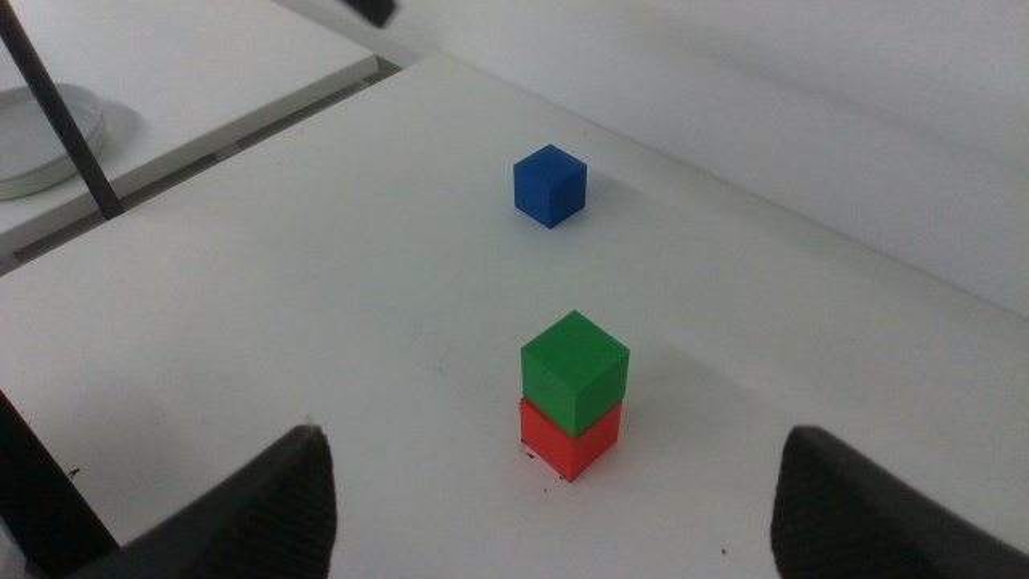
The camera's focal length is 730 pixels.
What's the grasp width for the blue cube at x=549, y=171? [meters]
0.079m.
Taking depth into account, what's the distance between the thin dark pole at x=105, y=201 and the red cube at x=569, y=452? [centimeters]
50.9cm.
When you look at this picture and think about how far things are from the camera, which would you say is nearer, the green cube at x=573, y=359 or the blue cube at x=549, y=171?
The green cube.
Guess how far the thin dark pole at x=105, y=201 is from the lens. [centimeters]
69.1cm.
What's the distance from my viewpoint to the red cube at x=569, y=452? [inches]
19.1in.
